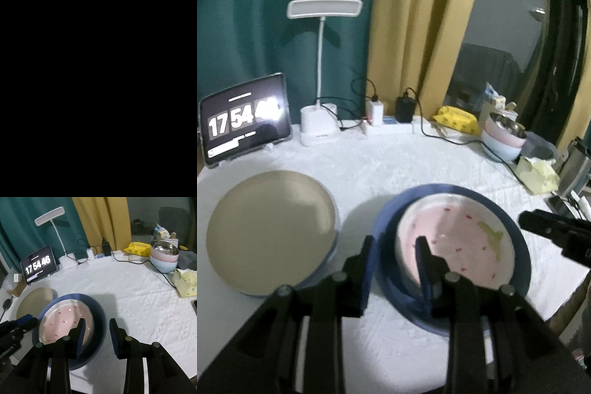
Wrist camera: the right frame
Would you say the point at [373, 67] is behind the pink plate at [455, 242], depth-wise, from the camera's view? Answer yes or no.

yes

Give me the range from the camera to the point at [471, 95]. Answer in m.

0.813 meters

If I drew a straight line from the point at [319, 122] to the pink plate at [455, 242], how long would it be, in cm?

39.2 centimeters

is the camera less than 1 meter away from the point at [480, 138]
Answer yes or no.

yes

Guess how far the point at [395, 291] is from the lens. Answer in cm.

12.1 centimeters

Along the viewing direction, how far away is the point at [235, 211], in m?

0.201 meters

